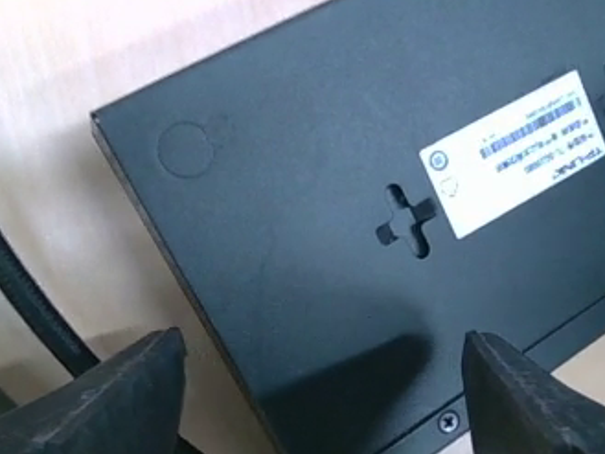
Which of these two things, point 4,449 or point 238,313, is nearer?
point 4,449

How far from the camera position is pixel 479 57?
163 mm

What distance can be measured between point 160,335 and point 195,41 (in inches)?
2.72

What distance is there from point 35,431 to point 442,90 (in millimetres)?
110

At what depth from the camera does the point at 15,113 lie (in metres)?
0.158

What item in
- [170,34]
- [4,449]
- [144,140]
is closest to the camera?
[4,449]

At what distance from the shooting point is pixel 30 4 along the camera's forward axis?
159 mm

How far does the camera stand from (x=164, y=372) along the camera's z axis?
135 millimetres

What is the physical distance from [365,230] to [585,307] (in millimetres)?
60

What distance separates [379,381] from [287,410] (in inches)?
0.84

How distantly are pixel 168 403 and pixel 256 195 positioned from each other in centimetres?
4.5

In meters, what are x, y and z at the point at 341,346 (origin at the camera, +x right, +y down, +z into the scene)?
(0.008, 0.026, 0.154)

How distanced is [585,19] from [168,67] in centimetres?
9.9

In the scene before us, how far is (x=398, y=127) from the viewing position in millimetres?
158

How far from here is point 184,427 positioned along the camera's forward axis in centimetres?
16.9

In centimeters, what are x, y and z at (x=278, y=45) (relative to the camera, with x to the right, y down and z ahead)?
(-0.5, -3.7, 15.1)

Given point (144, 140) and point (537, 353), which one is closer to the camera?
point (144, 140)

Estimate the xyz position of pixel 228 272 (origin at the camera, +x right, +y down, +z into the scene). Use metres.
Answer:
(-0.015, 0.010, 0.148)

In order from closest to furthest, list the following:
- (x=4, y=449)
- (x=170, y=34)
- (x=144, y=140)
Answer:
(x=4, y=449) < (x=144, y=140) < (x=170, y=34)

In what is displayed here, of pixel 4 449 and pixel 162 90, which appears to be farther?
pixel 162 90

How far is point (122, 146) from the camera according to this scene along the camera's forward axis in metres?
0.142

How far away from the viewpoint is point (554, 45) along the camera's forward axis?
0.551ft

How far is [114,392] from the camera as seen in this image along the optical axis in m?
0.109
